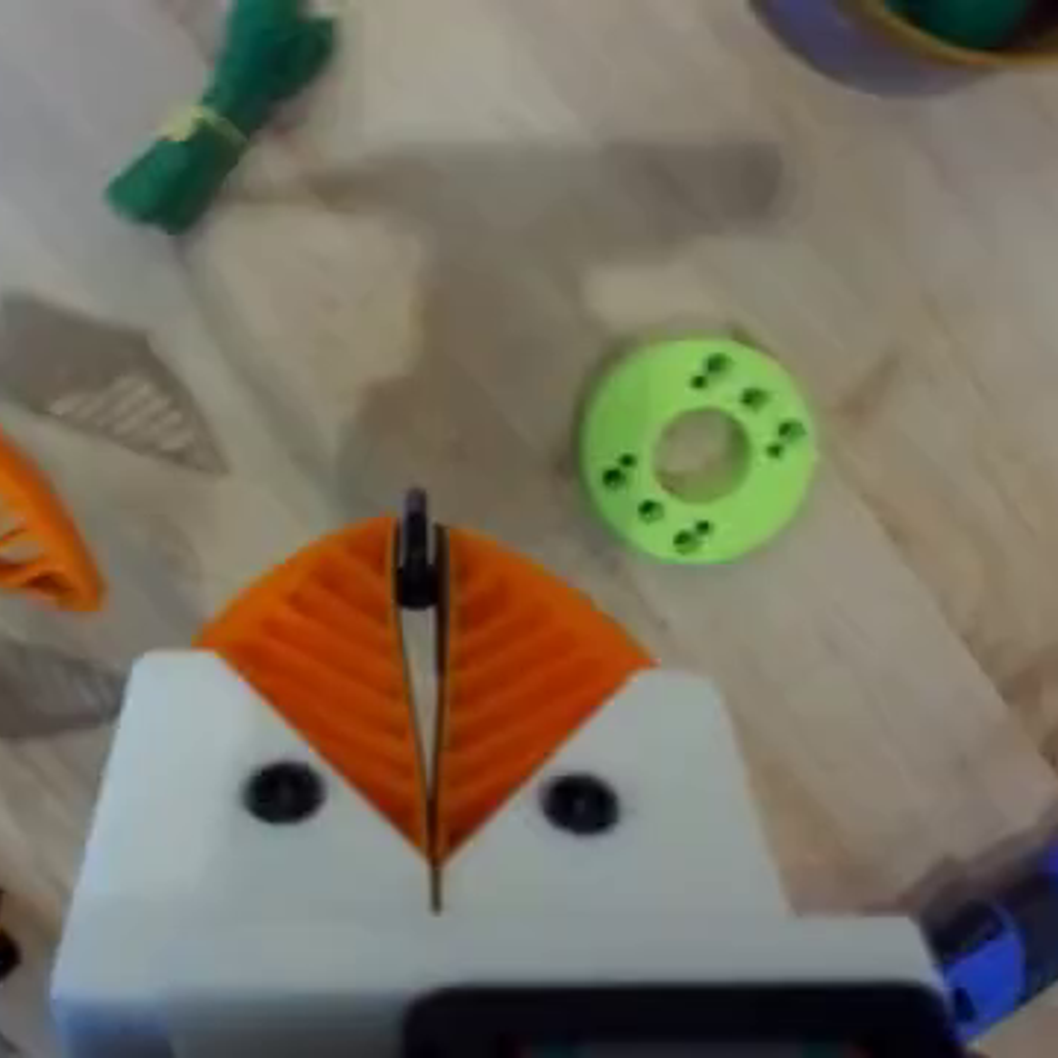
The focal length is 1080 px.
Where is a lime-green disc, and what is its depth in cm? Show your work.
Pixel: (680, 377)
Edges: (580, 451), (815, 451)
Apparent span = 815 - 580 = 235 px
True span ≈ 9.0 cm
Depth = focal length × true span / apparent span = 1080 × 9.0 / 235 = 41.4 cm
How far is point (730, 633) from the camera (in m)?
0.451
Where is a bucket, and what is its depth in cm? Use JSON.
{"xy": [915, 57], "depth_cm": 31.0}
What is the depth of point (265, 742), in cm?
14.5
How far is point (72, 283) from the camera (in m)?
0.404
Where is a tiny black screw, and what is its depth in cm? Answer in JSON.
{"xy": [280, 789], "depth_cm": 14.0}
